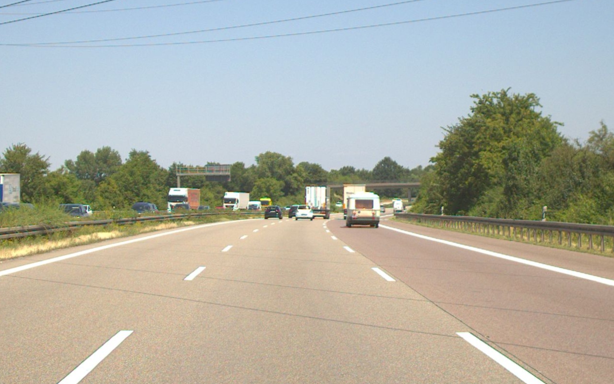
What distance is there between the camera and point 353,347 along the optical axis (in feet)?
55.8

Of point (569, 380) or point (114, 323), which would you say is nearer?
point (569, 380)

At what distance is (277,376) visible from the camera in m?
14.3

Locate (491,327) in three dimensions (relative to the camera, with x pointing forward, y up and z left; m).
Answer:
(19.55, -1.59, -2.17)

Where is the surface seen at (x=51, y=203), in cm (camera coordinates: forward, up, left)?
(5518, -38, 849)

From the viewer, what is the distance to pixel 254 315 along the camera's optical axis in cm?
2132

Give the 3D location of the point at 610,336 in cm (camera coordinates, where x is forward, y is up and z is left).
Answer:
(1848, -160, -337)

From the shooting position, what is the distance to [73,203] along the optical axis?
59533 millimetres

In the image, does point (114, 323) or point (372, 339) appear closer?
point (372, 339)

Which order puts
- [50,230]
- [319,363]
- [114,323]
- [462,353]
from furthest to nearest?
[50,230] → [114,323] → [462,353] → [319,363]

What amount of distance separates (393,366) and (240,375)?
5.18 ft

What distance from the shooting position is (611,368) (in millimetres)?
14951

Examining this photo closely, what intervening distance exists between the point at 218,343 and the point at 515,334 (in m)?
3.47

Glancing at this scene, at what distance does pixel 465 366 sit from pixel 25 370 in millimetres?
3956

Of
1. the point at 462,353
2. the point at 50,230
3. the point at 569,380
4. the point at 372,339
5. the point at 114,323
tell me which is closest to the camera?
the point at 569,380

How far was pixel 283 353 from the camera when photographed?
641 inches

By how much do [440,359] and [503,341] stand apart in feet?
7.16

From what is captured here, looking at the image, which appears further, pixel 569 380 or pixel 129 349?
pixel 129 349

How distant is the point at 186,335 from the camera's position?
18306 millimetres

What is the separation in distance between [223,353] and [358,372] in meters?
2.08

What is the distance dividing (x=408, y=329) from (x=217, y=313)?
3.39 metres

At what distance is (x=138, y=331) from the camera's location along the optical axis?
18822mm

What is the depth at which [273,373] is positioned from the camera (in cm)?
1453
